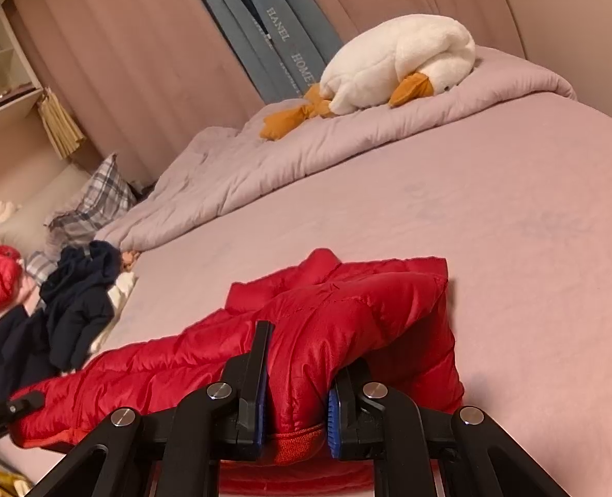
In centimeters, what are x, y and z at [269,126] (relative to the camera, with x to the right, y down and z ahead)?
(-12.4, -42.3, 105.2)

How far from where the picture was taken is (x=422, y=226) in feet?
1.489

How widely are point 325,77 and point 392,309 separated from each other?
3.009ft

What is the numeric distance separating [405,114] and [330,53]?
0.764 metres

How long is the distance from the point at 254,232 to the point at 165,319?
0.898 ft

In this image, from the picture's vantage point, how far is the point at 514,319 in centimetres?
27.0

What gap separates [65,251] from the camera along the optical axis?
886mm

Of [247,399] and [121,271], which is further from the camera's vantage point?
[121,271]

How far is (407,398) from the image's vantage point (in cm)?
7.5

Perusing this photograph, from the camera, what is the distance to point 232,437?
0.216ft

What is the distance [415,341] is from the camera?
11.7 cm

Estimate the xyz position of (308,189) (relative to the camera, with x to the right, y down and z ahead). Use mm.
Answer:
(6, -139, 749)

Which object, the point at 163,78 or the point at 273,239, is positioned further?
the point at 163,78

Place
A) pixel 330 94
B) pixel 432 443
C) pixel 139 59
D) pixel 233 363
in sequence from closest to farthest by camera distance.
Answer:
pixel 432 443 < pixel 233 363 < pixel 330 94 < pixel 139 59

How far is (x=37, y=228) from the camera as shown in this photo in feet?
3.510

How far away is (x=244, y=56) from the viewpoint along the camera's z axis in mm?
1234

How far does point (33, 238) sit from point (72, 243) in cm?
32.3

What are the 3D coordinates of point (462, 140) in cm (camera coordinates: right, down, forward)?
(32.8, -22.3, 58.3)

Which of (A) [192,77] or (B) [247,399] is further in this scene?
(A) [192,77]

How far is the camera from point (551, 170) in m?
0.385

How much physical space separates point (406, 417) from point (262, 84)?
1.507 metres

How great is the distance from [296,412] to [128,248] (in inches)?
43.76

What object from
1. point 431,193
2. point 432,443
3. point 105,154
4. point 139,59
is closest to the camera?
point 432,443
